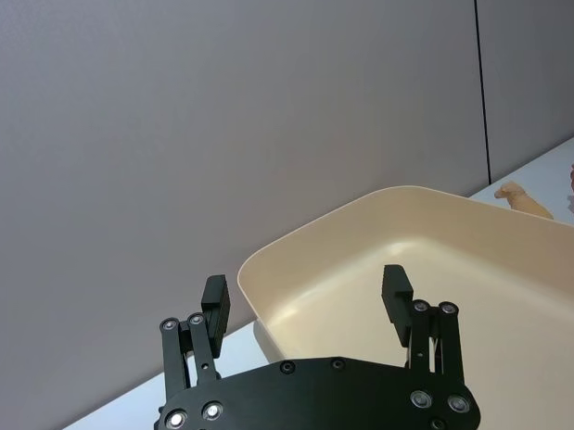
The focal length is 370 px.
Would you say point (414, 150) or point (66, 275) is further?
point (414, 150)

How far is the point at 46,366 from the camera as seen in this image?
1.063 ft

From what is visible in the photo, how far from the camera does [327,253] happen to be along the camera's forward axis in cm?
41.9

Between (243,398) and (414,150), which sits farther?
(414,150)

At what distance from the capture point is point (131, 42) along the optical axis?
28.9 cm

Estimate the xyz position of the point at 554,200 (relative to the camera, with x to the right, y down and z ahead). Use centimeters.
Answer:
(35.7, -1.9, 48.2)

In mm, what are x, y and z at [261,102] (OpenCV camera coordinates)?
(-24, -110, 356)

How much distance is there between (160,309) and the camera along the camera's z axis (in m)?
0.364

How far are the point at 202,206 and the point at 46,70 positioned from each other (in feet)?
0.536

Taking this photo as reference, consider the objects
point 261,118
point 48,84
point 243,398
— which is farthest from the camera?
point 261,118

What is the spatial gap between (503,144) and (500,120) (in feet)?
0.134

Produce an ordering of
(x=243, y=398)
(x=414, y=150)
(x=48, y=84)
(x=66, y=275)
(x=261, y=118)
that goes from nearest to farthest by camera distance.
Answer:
(x=243, y=398) → (x=48, y=84) → (x=66, y=275) → (x=261, y=118) → (x=414, y=150)

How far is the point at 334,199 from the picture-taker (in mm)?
431

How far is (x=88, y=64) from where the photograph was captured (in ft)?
0.916

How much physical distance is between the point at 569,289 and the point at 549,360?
0.069m

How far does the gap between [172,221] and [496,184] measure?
1.525ft

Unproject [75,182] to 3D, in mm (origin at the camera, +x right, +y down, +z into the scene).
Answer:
(-173, -27, 296)

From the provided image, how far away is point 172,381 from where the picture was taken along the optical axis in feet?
0.443

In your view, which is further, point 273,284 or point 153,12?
point 273,284

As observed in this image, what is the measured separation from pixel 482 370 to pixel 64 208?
1.184ft

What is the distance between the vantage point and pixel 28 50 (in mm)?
259

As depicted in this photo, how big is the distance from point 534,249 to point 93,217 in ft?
1.282

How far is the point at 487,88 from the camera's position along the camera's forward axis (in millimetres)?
507
